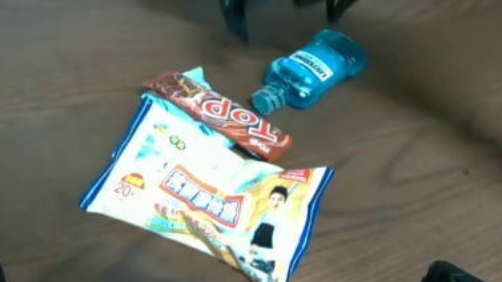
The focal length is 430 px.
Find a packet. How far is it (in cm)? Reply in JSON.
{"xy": [211, 107], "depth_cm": 48.5}
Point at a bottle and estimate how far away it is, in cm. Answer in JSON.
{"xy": [305, 73], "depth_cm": 52.9}
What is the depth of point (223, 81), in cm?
56.8
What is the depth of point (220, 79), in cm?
57.2
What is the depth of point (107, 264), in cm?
40.9
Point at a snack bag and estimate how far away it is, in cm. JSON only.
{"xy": [223, 202], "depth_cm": 42.1}
